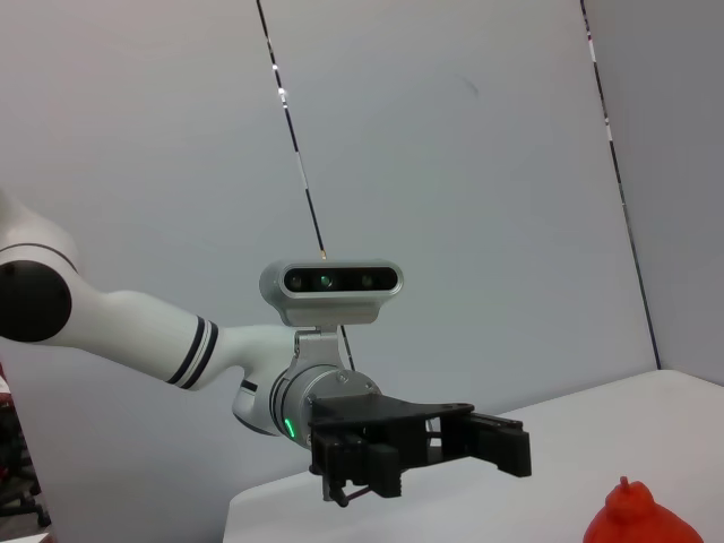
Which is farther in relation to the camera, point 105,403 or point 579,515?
point 105,403

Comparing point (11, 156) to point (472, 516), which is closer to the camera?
point (472, 516)

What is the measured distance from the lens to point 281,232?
83.2 centimetres

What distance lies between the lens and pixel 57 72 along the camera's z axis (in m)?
0.775

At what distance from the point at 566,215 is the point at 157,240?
0.509 metres

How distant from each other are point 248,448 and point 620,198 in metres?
0.572

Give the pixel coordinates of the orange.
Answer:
[636,523]

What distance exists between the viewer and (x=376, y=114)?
837mm

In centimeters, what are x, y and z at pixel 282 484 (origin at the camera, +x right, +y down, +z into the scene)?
(-10.6, 25.7, 83.5)

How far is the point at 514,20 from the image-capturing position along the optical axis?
852 millimetres

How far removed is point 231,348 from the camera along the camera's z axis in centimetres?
55.2

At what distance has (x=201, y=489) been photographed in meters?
0.845

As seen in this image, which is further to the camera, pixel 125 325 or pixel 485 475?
pixel 485 475

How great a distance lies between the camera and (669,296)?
2.823 feet

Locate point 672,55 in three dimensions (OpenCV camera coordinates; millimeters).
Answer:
(322, -231, 735)

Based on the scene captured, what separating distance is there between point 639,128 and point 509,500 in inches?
18.20

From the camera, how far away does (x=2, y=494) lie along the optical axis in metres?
2.480

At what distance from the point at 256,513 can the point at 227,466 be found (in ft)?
0.308
